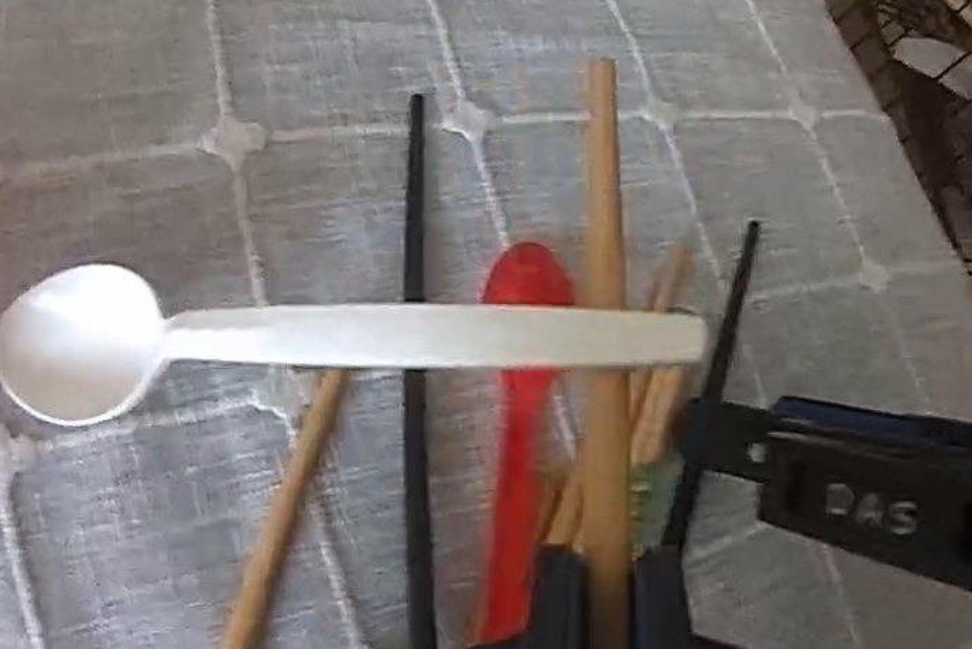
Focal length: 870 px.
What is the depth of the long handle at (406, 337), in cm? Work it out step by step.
Real span ≈ 8.8 cm
Edges: (164, 337), (705, 337)
Span in the image = 705 - 164 = 541 px
Distance = focal length × real span / span in the image = 870 × 8.8 / 541 = 14.2 cm
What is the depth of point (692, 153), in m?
0.29
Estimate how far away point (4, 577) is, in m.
0.15
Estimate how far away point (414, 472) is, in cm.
20.4
